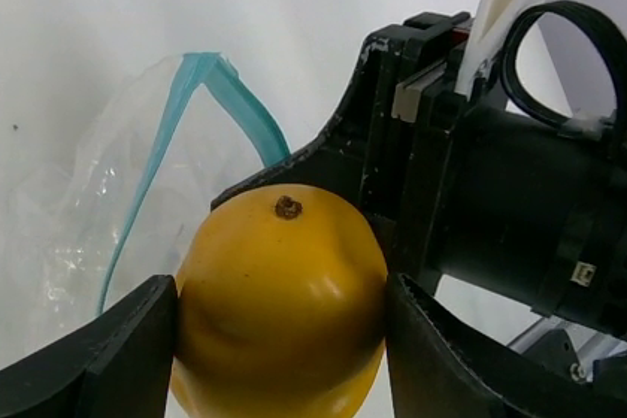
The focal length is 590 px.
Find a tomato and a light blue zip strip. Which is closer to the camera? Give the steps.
Tomato: at (282, 275), depth: about 12.7 cm
Light blue zip strip: at (209, 69), depth: about 19.9 cm
Compare the depths: 12.7 < 19.9
Answer: tomato
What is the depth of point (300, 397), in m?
0.131
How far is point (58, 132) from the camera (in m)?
0.288
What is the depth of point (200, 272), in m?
0.133
